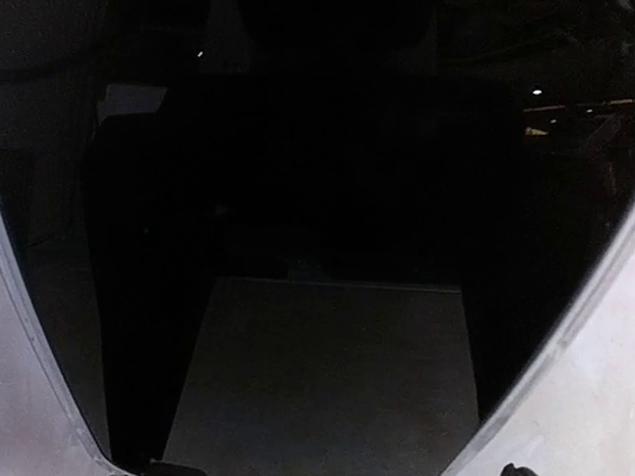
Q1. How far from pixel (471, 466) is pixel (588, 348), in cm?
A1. The distance from pixel (588, 348) to pixel (471, 466) is 6.4 cm.

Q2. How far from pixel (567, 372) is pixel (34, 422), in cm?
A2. The distance from pixel (34, 422) to pixel (567, 372) is 18.6 cm.

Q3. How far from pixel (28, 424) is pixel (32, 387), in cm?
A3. The distance from pixel (32, 387) to pixel (28, 424) is 1.3 cm.

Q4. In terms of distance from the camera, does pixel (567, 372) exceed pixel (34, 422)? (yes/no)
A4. yes

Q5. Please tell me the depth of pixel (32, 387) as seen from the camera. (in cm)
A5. Pixel (32, 387) appears at a camera distance of 13.1 cm.

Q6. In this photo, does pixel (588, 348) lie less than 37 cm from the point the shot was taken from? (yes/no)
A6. yes

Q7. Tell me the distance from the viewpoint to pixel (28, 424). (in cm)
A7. Pixel (28, 424) lies at roughly 12.7 cm from the camera.

